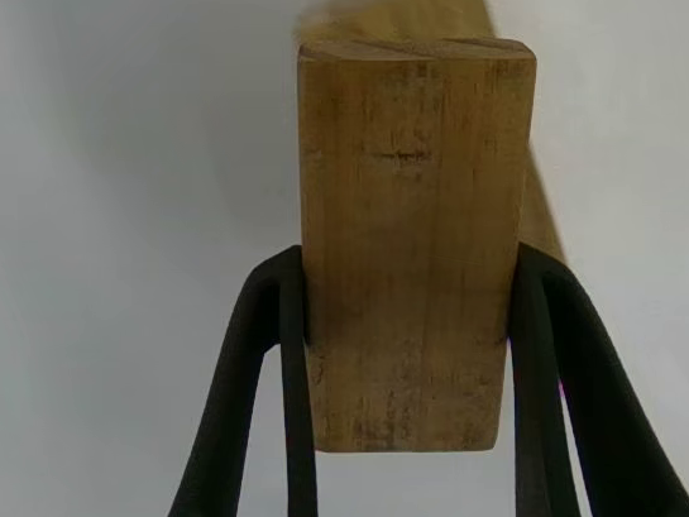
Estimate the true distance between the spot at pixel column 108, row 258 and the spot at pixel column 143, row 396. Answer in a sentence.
The direct distance between the spot at pixel column 108, row 258 and the spot at pixel column 143, row 396 works out to 37 mm.
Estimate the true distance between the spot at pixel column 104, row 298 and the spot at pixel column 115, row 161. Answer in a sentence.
The direct distance between the spot at pixel column 104, row 298 and the spot at pixel column 115, row 161 works out to 34 mm.
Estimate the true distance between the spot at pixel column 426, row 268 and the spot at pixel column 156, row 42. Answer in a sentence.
The direct distance between the spot at pixel column 426, row 268 and the spot at pixel column 156, row 42 works out to 88 mm.
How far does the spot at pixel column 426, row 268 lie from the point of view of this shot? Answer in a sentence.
The camera is separated from the spot at pixel column 426, row 268 by 129 mm.
